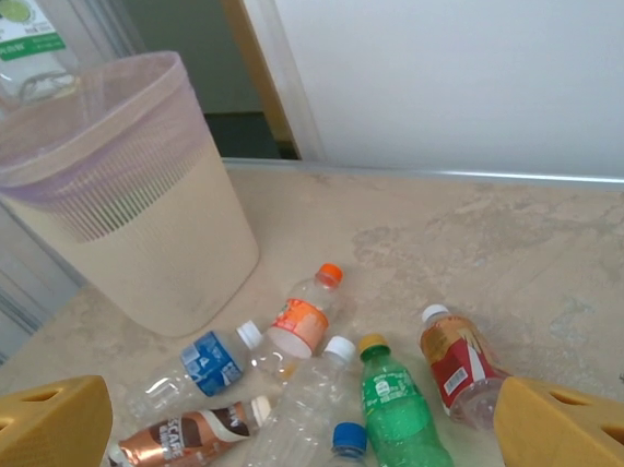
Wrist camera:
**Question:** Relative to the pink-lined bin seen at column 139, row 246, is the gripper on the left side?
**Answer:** no

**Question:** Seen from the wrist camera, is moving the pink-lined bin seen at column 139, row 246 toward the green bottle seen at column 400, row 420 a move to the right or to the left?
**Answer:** right

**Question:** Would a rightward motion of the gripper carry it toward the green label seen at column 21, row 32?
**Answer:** no

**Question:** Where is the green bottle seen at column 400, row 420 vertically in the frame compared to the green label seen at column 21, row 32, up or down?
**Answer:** down

